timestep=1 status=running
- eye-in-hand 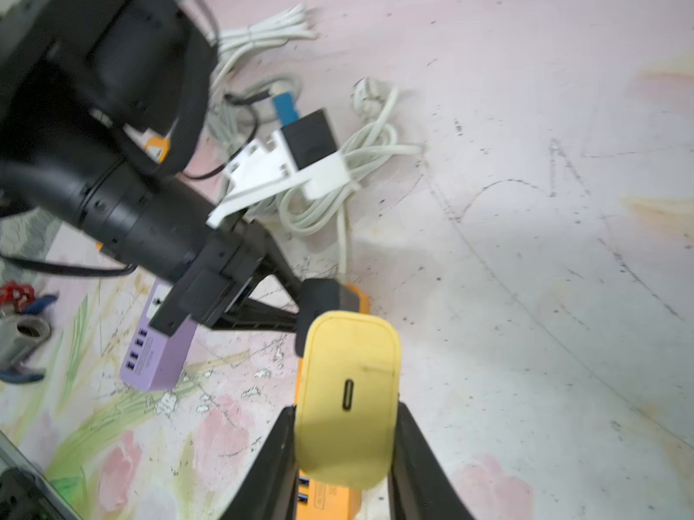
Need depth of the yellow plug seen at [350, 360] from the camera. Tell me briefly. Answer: Around 83 mm.
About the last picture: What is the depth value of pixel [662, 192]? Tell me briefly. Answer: Pixel [662, 192] sits about 216 mm away.
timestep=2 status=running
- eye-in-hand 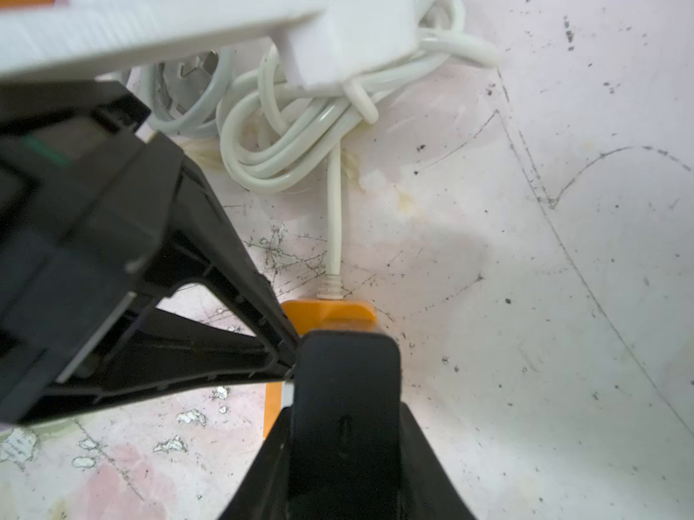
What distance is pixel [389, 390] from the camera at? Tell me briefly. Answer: Looks like 79 mm.
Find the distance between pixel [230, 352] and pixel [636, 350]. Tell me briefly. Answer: Looks like 186 mm.
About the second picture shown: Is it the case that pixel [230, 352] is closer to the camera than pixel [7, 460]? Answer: yep
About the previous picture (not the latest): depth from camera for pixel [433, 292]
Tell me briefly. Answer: Looks like 249 mm.
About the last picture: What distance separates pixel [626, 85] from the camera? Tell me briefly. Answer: That's 153 mm.
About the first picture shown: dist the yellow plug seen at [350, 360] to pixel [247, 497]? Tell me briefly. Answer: Somewhere around 36 mm.
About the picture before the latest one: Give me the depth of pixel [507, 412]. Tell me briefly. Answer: I'd estimate 210 mm.
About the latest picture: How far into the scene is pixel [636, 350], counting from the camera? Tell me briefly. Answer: Maybe 142 mm.
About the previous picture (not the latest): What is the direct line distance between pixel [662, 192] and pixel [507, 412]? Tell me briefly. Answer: Somewhere around 185 mm.
